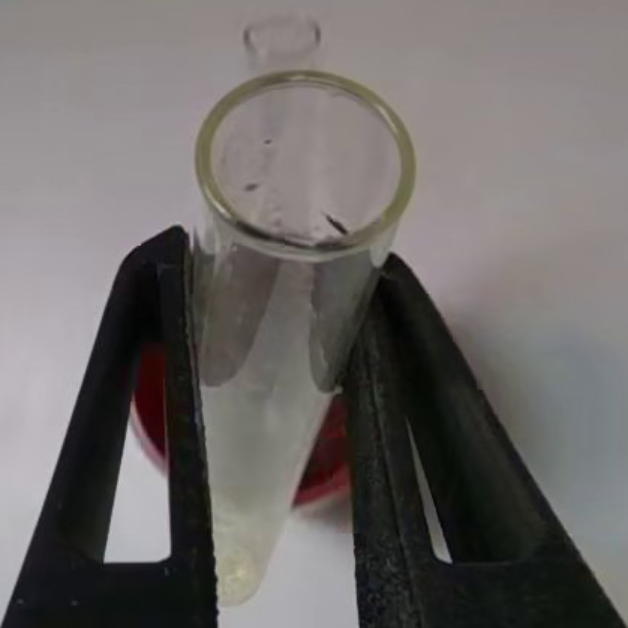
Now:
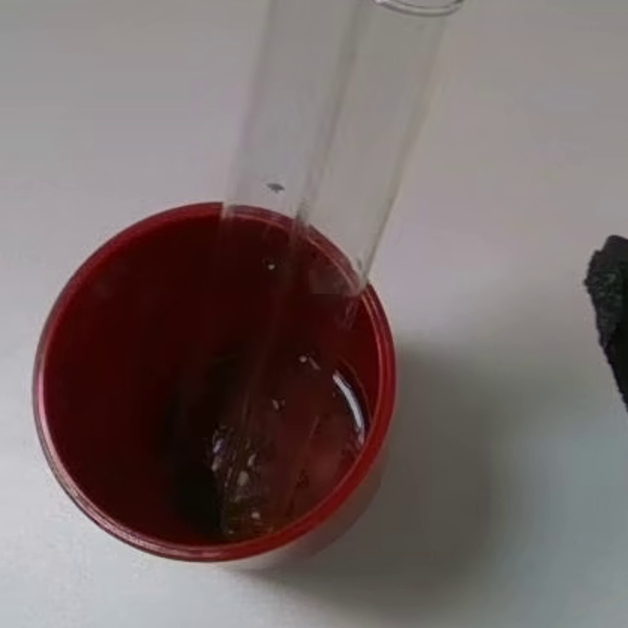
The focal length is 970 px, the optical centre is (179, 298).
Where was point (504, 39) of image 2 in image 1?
[504, 40]
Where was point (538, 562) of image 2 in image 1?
[548, 494]
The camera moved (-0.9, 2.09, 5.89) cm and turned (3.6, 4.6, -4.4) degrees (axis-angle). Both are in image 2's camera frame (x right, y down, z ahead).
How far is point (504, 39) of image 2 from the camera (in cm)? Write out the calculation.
Same point in image 1: (504, 40)
Lens distortion: small
Without the rotation = (504, 40) rotated by (-3.6, -4.6, 4.4) degrees = (431, 131)
Disparity in y = 131 - 39 = 92 px
Pixels from centre = 131 - 298 = -167 px
Depth = (focal length · move down - pixels from centre · move ahead) / disparity = (970 · 2.09 - (-167) · 5.89) / 92 = (2027.3 - (-983.63)) / 92 = 3010.93 / 92 = 32.7 cm
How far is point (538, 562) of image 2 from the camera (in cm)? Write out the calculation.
Same point in image 1: (548, 494)
Lens distortion: small
Without the rotation = (548, 494) rotated by (-3.6, -4.6, 4.4) degrees = (448, 577)
Disparity in x = 448 - 538 = -90 px
Pixels from centre = 448 - 179 = 269 px
Depth = (focal length · move right - pixels from centre · move ahead) / disparity = (970 · (-0.9) - 269 · 5.89) / (-90) = (-873 - 1584.41) / (-90) = -2457.41 / (-90) = 27.3 cm
